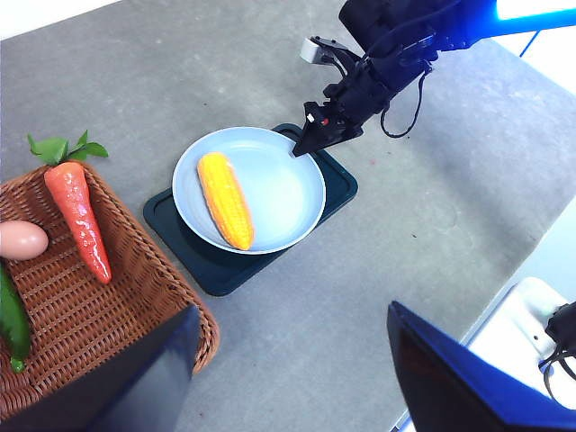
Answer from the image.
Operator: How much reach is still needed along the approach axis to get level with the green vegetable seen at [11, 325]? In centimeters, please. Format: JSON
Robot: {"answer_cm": 23.6}
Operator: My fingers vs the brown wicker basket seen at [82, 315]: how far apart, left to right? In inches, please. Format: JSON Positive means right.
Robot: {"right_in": -9.1}
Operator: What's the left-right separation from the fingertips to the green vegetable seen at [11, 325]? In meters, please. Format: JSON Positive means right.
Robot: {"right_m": -0.281}
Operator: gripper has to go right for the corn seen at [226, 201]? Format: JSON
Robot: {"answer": false}
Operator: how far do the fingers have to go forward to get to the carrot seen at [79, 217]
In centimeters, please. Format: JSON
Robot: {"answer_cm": 31.9}
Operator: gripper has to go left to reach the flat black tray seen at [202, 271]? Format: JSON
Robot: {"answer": true}
